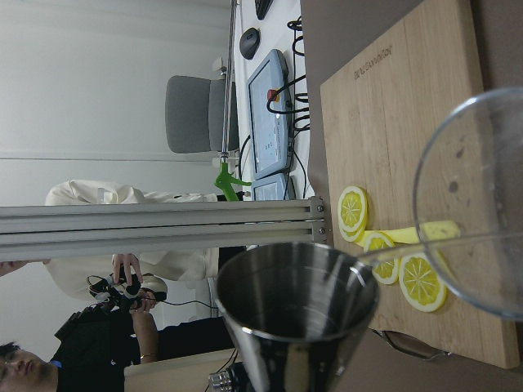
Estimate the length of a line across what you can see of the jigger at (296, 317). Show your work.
True span ~ 6.0 cm
Edge pixels: (224, 317), (371, 317)
Span in pixels = 371 - 224 = 147 px
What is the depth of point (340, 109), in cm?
50.0
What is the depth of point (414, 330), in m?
0.381
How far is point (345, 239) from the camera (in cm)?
49.5
